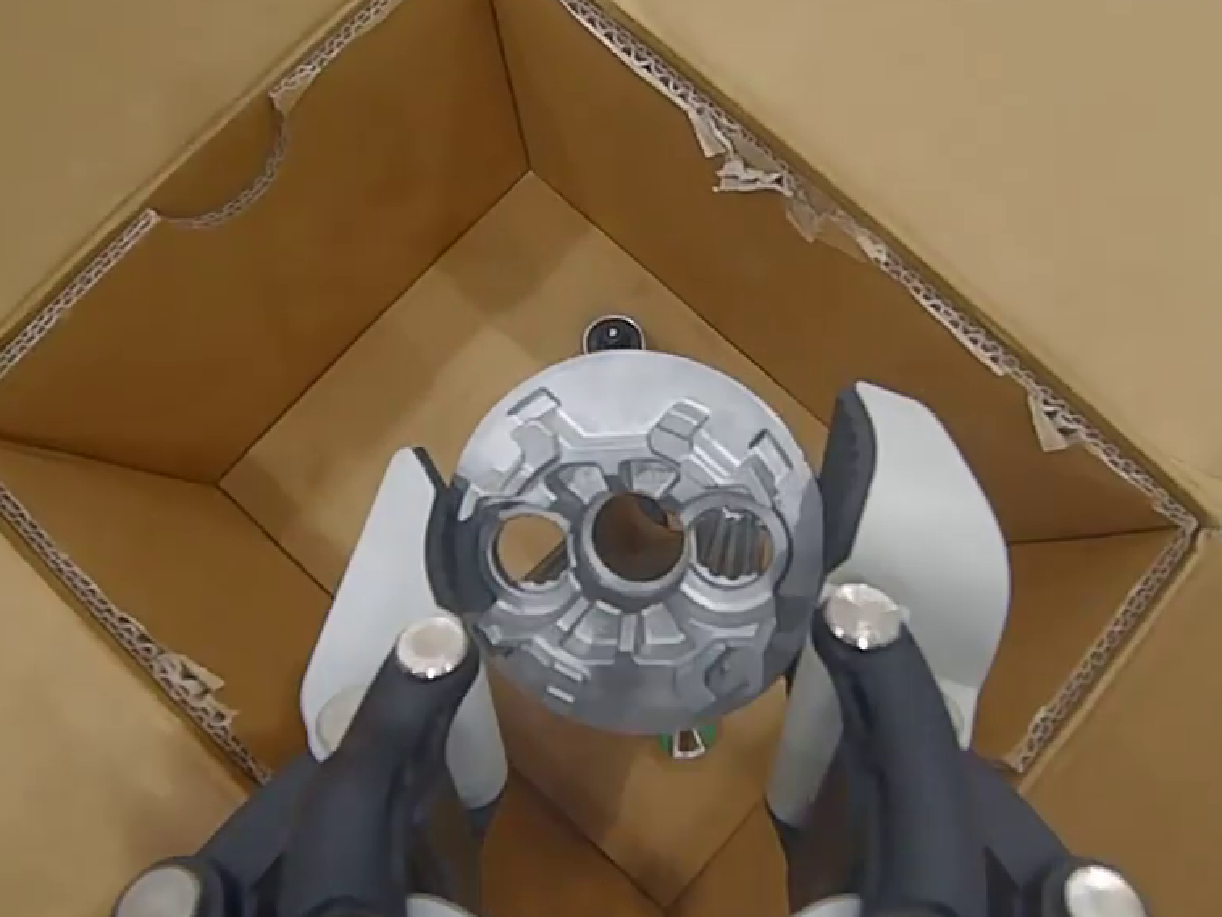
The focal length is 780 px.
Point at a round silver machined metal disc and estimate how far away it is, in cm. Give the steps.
Pixel: (652, 459)
Edge pixels: (636, 351), (636, 732)
Apparent size = 732 - 351 = 381 px
Actual size ≈ 5.3 cm
Depth = focal length * actual size / apparent size = 780 * 5.3 / 381 = 10.9 cm
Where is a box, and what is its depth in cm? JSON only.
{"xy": [107, 75], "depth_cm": 20.6}
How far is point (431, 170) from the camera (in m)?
0.318
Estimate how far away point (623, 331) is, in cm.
36.3
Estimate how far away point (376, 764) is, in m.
0.074
